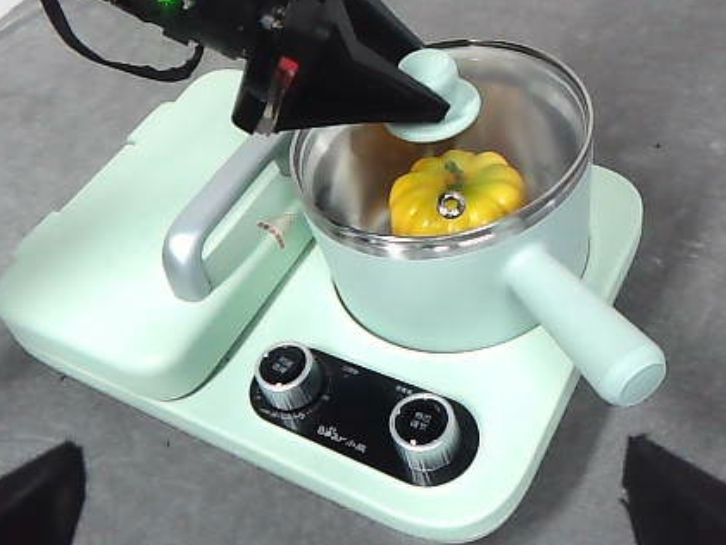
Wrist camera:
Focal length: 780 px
Looking at the image, is the lid near 531,102 situated on the gripper's left or right? Tell me briefly.
Answer: To reach the lid near 531,102, the hand has to go right.
Should the hand be moved left or right to match up with the steamer near 461,300? Tell me briefly.
Answer: In the photo, the steamer near 461,300 is found to the right of the gripper.
Going 20 inches along the direction the fingers point: short of the lid near 531,102 still? (Y/N)
Answer: N
Would a 6 inches advance of the TCP along its approach vector fall short of the steamer near 461,300? (Y/N)
Answer: Y
